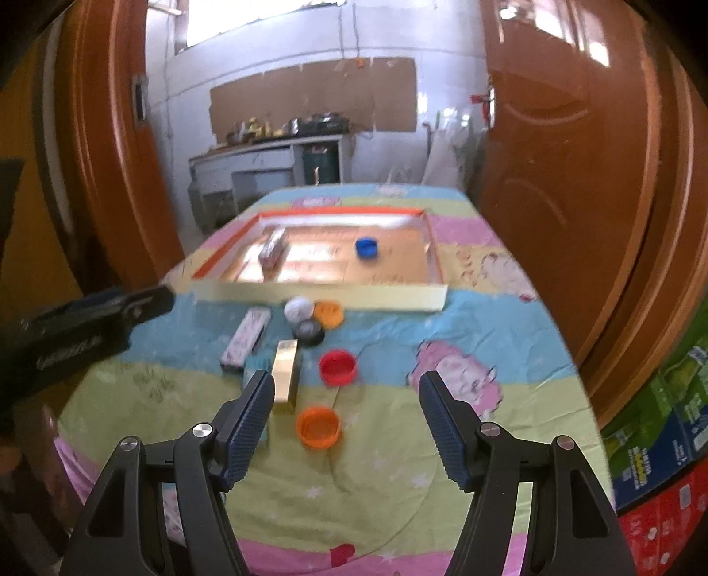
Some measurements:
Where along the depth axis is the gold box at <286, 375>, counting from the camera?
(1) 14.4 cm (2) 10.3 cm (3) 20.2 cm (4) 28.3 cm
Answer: (3)
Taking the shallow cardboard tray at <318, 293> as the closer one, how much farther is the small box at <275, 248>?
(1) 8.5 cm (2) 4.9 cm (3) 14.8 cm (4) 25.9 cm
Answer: (1)
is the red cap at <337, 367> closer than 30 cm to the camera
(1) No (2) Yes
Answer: (2)
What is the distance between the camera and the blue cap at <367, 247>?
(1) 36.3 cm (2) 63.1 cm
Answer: (1)
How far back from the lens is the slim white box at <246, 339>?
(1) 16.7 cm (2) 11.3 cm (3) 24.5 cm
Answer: (3)
